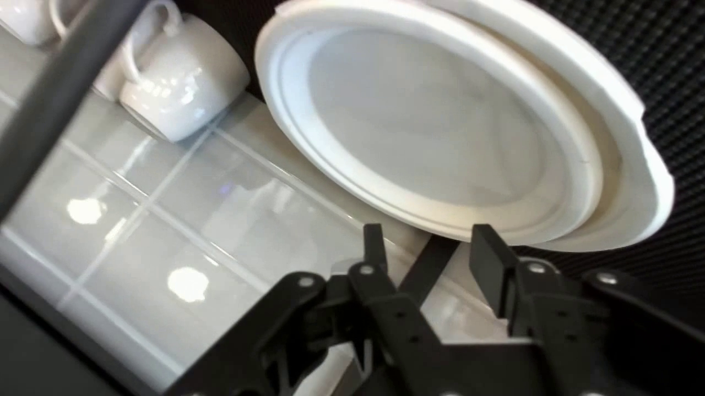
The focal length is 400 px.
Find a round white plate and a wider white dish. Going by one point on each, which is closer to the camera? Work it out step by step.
Round white plate: at (429, 121), depth ~ 25.8 cm
Wider white dish: at (641, 179), depth ~ 17.4 cm
Depths: 17.4 < 25.8
Closer to the camera: wider white dish
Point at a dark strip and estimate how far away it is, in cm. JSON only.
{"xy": [427, 269], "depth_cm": 37.9}
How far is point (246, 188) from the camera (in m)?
0.415
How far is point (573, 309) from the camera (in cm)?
9.7
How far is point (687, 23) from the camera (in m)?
0.126
